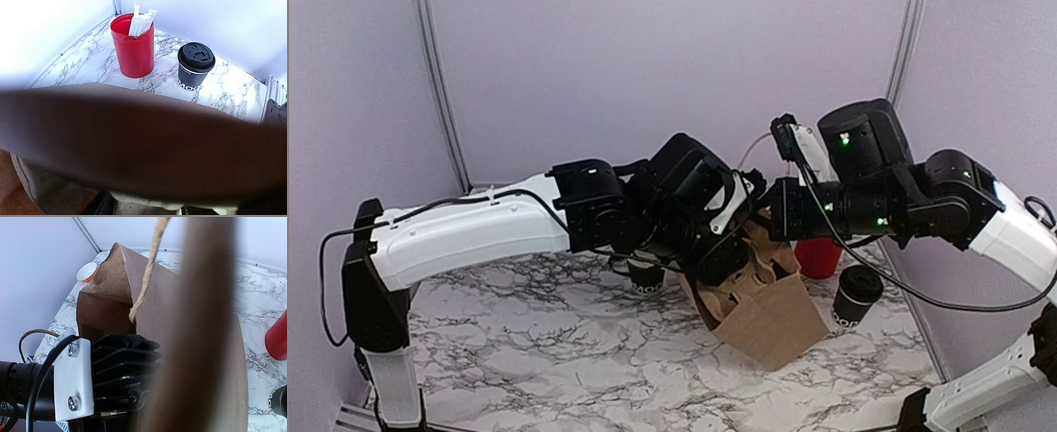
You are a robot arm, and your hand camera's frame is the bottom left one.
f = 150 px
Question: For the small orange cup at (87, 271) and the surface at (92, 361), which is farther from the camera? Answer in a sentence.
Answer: Of the small orange cup at (87, 271) and the surface at (92, 361), the camera is farther from the small orange cup at (87, 271).

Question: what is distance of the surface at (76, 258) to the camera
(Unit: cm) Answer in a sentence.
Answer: From the lens, the surface at (76, 258) is about 76.9 centimetres away.

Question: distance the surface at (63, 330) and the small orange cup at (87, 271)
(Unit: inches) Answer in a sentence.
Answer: Taking depth into account, the surface at (63, 330) and the small orange cup at (87, 271) are 12.1 inches apart.

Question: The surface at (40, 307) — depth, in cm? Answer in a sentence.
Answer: The camera is separated from the surface at (40, 307) by 65.8 centimetres.

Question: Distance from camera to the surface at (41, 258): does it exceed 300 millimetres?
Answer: Yes

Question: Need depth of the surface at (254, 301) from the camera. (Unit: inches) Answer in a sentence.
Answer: The surface at (254, 301) has a depth from the camera of 15.8 inches.

